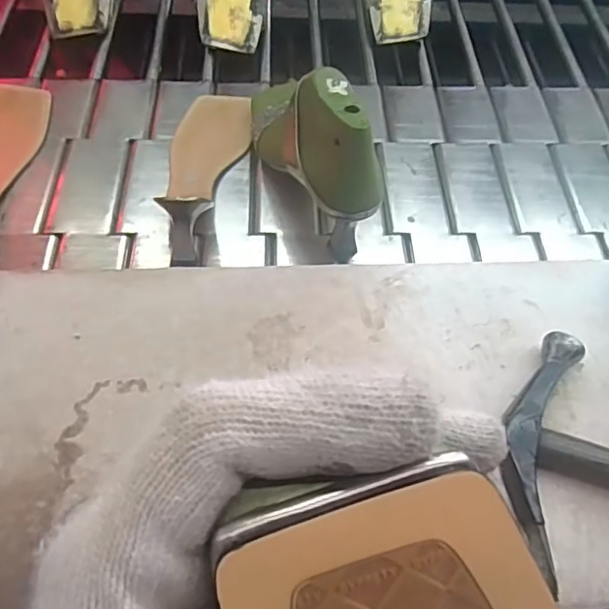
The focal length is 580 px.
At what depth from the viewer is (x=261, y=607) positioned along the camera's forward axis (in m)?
0.125

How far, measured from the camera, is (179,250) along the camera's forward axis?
499 mm

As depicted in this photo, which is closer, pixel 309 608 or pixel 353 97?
pixel 309 608

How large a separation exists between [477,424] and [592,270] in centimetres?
36.9

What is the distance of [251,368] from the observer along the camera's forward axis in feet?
1.336

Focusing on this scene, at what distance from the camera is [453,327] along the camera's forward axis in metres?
0.432

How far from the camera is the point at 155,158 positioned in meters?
0.590

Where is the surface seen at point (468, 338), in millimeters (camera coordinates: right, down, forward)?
(123, 26, 429)

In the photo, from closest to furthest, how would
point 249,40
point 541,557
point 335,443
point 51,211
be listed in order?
point 335,443, point 541,557, point 51,211, point 249,40

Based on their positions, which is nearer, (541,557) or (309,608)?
(309,608)

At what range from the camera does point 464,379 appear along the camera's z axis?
0.411 meters

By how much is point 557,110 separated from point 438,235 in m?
0.252

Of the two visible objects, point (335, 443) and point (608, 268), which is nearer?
point (335, 443)

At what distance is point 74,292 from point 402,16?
52.3cm

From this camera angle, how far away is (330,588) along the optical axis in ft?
0.416

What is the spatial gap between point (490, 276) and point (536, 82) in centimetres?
35.8

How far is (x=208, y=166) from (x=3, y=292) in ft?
0.753

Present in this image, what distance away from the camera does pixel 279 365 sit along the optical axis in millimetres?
409

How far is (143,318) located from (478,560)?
333mm

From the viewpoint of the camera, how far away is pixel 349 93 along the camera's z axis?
0.453 m

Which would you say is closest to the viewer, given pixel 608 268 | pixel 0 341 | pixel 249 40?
pixel 0 341

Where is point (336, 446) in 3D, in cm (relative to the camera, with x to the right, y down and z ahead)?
(0.7, 3.0, 12.4)

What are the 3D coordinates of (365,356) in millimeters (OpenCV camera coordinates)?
(44, 37, 417)
